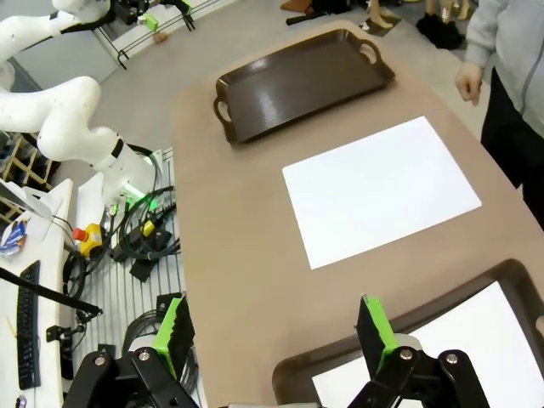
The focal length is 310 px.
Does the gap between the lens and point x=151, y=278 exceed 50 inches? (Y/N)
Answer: N
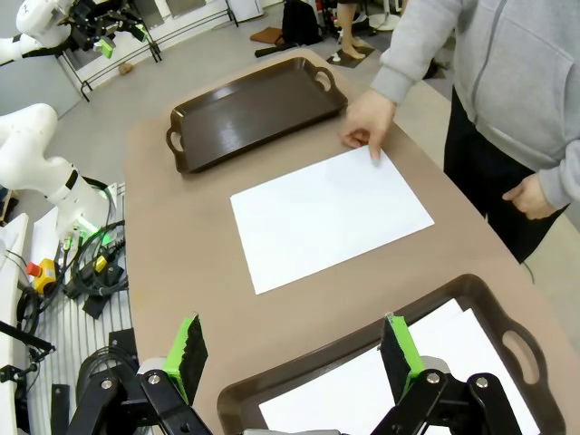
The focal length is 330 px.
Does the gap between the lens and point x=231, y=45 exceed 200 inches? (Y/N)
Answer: N
